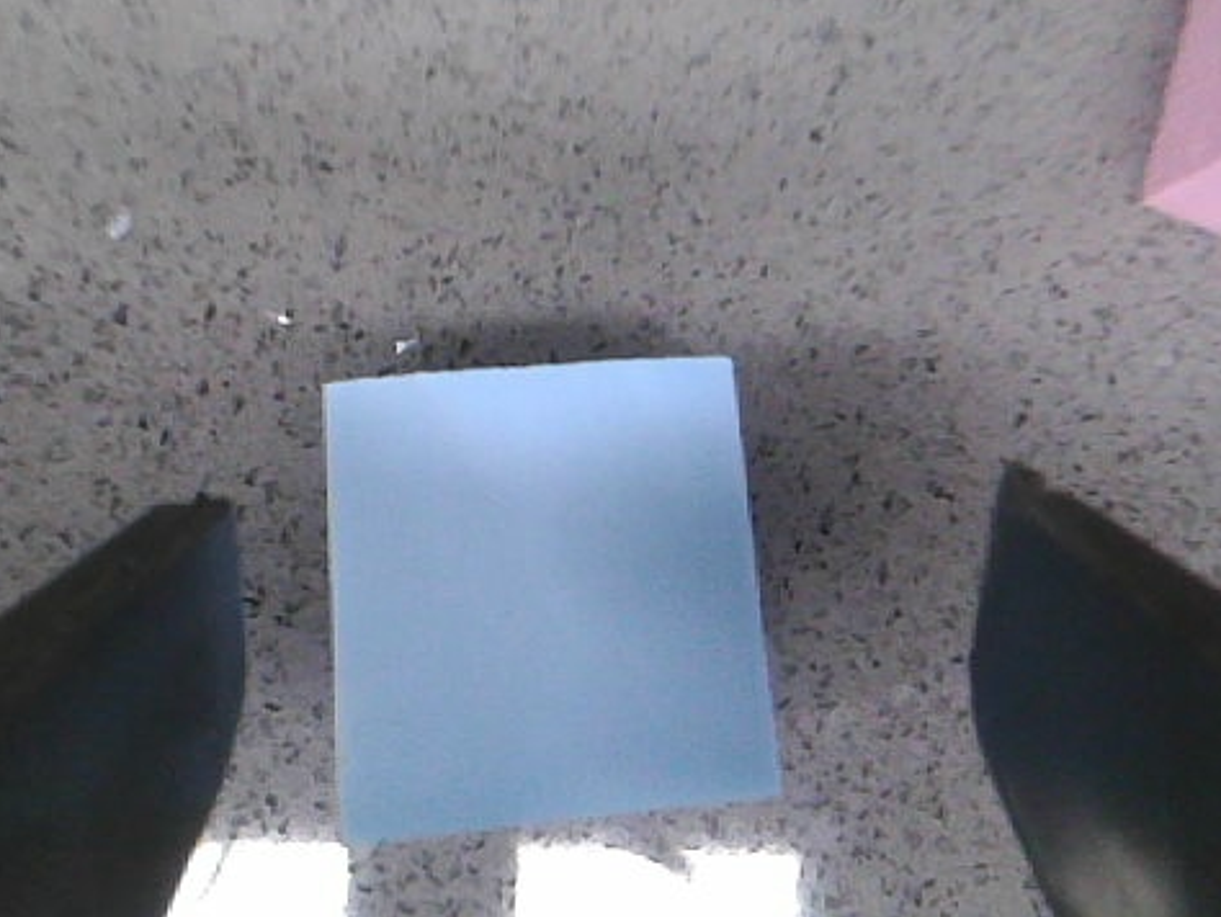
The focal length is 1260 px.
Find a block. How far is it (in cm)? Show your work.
Location: (552, 652)
Opposite edges: (513, 368), (562, 819)
Span in the image = √((562 − 513)² + (819 − 368)²) = 454 px
Actual span ≈ 6.1 cm
Distance from the camera = focal length × actual span ÷ span in the image = 1260 × 6.1 ÷ 454 = 16.9 cm
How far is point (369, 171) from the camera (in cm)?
24.9
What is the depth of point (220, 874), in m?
0.219
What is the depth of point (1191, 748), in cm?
8.0
